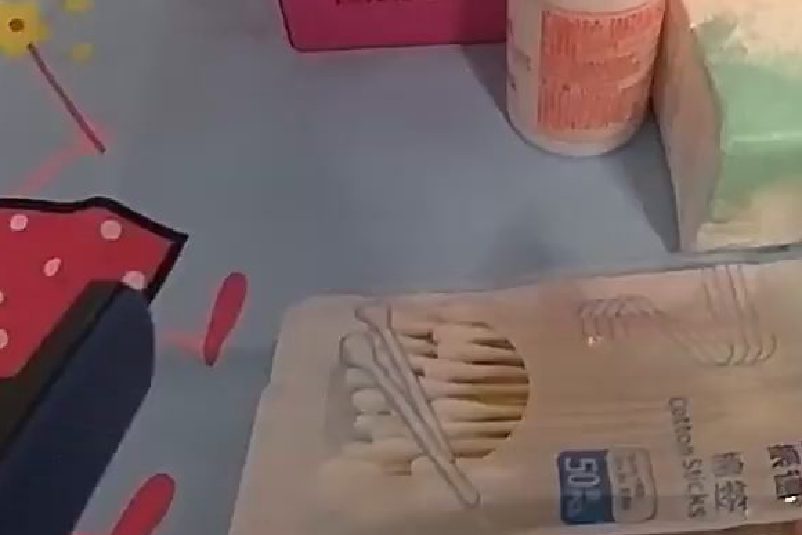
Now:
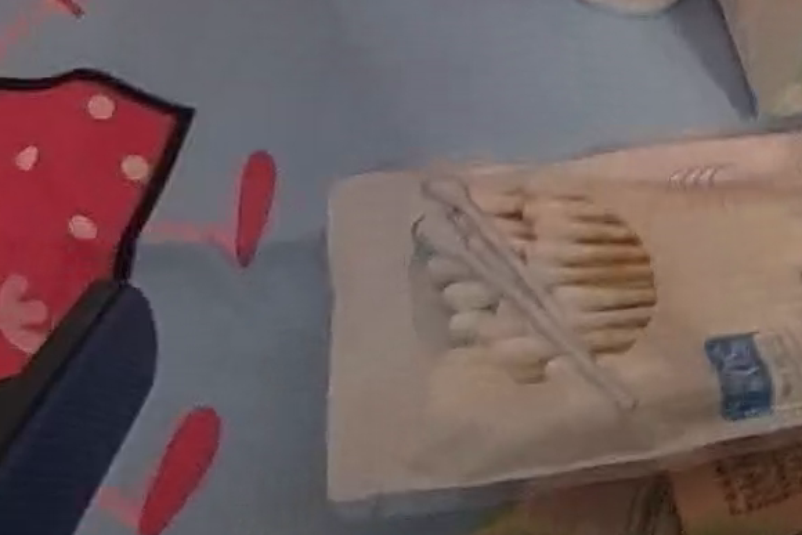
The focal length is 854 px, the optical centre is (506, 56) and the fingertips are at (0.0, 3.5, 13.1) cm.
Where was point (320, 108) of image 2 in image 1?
[290, 238]
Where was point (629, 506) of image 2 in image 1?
out of view
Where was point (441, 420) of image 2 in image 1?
[322, 499]
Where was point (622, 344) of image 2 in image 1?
[483, 451]
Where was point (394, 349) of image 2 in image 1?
[302, 439]
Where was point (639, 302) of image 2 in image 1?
[508, 416]
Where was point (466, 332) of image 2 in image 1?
[364, 431]
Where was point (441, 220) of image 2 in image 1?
[362, 338]
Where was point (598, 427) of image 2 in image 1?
[443, 517]
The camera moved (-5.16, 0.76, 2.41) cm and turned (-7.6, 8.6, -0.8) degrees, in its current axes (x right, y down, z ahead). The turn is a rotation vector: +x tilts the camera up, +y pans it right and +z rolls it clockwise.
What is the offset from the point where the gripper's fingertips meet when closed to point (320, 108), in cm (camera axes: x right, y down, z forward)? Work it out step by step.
Same point in image 1: (290, 238)
Lens distortion: small
With the camera's turn undone = (290, 238) rotated by (7.6, -8.6, 0.8) degrees = (151, 124)
Parallax in x = 151 - 320 = -169 px
Pixels from centre = 151 - 506 = -355 px
Depth = (focal length · move right - pixels from centre · move ahead) / parallax = (854 · (-5.16) - (-355) · 2.41) / (-169) = (-4406.64 - (-855.55)) / (-169) = -3551.09 / (-169) = 21.0 cm
Right of the camera = (x - centre x) · depth / focal length = (320 - 506) · 21.0 / 854 = -4.6 cm
Down from the camera = (y - centre y) · depth / focal length = (108 - 56) · 21.0 / 854 = 1.3 cm
From the fingertips = (right, down, depth) - fingertips = (-4.6, 1.3, 21.0) - (0.0, 3.5, 13.1) = (-4.6, -2.2, 7.9) cm
Between the fingers? no
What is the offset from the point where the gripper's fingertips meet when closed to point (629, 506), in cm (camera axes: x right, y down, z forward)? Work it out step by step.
Same point in image 1: out of view, so can't triangulate
Estimated depth ≈ 14.4 cm
Right of the camera ≈ 2.3 cm
Down from the camera ≈ 8.5 cm
From the fingertips = (right, down, depth) - fingertips = (2.3, 8.5, 14.4) - (0.0, 3.5, 13.1) = (2.3, 5.0, 1.3) cm
Between the fingers? no
